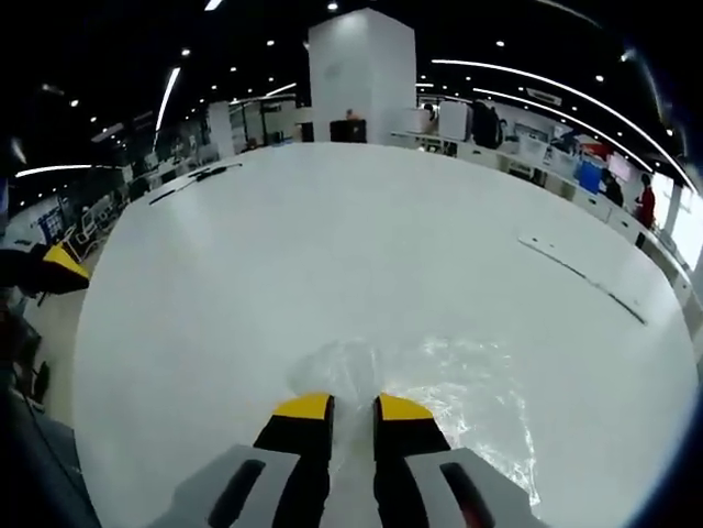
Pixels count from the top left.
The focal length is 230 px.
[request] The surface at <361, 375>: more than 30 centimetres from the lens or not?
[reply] No
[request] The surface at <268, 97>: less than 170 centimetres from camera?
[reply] No
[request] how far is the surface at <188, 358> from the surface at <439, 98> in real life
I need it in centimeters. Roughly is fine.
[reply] 600 centimetres
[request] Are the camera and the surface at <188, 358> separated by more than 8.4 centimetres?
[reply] Yes
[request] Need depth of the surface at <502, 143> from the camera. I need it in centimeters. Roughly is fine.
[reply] 164 centimetres
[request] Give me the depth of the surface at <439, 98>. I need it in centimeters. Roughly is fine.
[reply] 384 centimetres
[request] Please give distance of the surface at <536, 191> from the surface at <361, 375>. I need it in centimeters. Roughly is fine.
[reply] 79 centimetres
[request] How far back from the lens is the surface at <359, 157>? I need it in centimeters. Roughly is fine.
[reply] 70 centimetres
